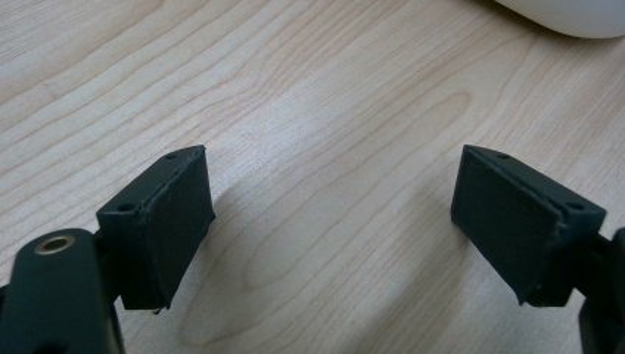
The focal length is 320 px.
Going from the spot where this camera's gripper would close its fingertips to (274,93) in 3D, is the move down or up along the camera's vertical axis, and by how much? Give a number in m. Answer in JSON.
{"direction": "up", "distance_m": 0.029}

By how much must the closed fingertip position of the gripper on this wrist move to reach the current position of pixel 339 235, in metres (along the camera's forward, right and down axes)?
(0.001, 0.005, 0.024)

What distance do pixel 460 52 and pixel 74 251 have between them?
15.3 centimetres

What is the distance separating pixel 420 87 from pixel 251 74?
0.070 meters

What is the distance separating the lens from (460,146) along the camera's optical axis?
0.123 meters

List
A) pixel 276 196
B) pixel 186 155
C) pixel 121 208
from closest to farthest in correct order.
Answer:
pixel 121 208
pixel 186 155
pixel 276 196

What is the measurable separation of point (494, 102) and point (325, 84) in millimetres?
70

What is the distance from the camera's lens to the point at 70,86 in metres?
0.127

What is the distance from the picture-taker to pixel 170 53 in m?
0.135

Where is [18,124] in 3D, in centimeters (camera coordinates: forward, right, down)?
(12.1, -11.2, -2.0)

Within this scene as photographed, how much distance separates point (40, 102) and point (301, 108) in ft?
0.336

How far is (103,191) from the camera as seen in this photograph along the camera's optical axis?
0.112 m

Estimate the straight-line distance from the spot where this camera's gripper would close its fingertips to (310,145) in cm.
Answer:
1.6

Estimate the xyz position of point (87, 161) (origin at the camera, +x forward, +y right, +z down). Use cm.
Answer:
(11.6, -8.2, -0.6)

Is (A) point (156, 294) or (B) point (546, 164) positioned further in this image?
(B) point (546, 164)

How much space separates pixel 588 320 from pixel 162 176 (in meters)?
0.099

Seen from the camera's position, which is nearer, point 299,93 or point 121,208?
point 121,208

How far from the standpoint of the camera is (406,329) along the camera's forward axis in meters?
0.099

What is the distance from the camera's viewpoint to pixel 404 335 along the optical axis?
0.098 metres

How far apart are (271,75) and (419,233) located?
0.277ft

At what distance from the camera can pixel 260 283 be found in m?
0.103

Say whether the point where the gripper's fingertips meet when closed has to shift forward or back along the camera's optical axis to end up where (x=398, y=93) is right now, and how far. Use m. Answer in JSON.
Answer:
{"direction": "forward", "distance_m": 0.023}

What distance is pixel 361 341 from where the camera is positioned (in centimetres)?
9.7

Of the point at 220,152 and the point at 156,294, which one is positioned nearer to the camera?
the point at 156,294

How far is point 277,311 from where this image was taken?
0.327ft

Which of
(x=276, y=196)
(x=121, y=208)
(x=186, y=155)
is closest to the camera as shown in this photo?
(x=121, y=208)

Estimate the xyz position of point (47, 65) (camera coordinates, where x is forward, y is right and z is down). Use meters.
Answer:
(0.131, -0.109, -0.046)
